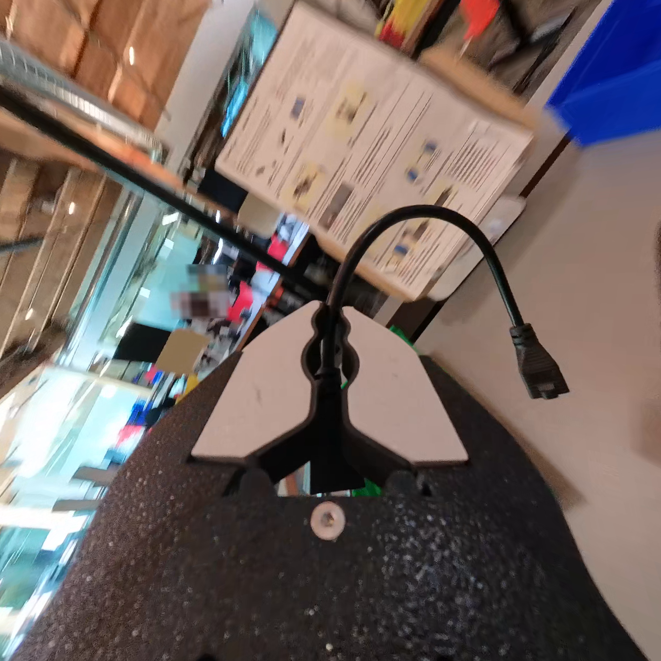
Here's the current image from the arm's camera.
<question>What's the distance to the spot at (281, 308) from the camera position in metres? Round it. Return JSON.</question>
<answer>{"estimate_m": 2.2}</answer>
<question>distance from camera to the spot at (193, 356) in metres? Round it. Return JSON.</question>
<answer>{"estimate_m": 1.9}</answer>
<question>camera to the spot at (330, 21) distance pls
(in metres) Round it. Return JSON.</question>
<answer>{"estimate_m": 0.4}</answer>
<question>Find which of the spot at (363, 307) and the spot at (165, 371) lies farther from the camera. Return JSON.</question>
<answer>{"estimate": "spot at (363, 307)"}</answer>
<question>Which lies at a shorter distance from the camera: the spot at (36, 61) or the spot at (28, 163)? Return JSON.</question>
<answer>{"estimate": "spot at (36, 61)"}</answer>
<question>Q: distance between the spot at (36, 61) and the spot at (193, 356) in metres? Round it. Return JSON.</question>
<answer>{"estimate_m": 2.6}</answer>
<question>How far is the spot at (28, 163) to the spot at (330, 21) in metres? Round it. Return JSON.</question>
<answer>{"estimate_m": 5.3}</answer>
